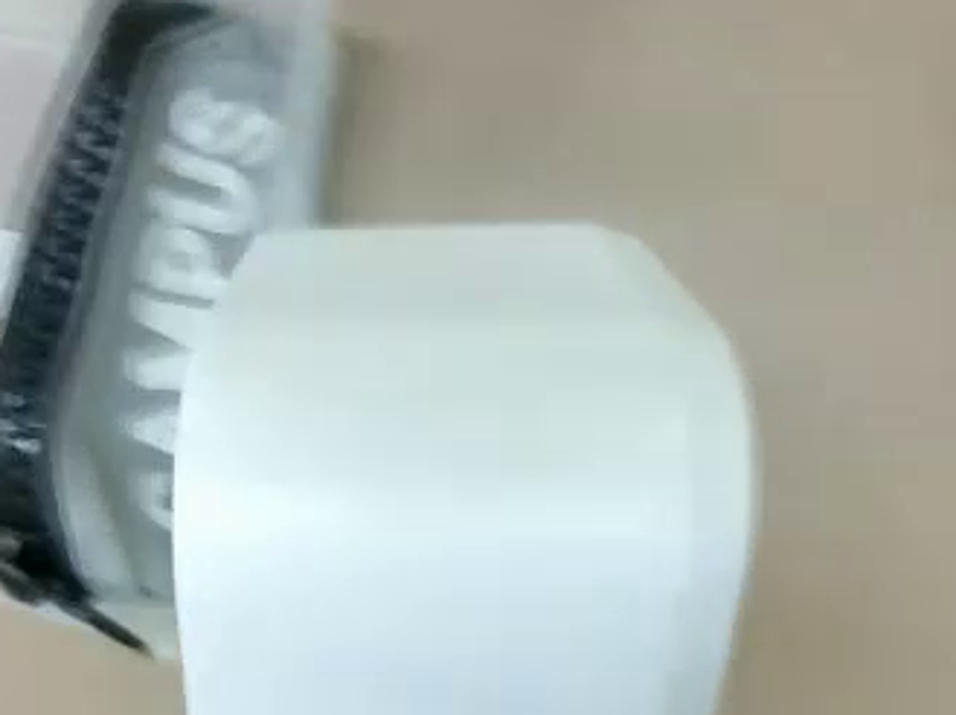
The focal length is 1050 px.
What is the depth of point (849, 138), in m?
0.35
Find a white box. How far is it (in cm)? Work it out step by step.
Pixel: (448, 571)
Endpoints: (184, 656), (727, 656)
Span in the image = 727 − 184 = 543 px
Physical span ≈ 4.7 cm
Distance = focal length × physical span / span in the image = 1050 × 4.7 / 543 = 9.1 cm
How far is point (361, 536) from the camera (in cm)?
8.3
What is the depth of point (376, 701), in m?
0.09
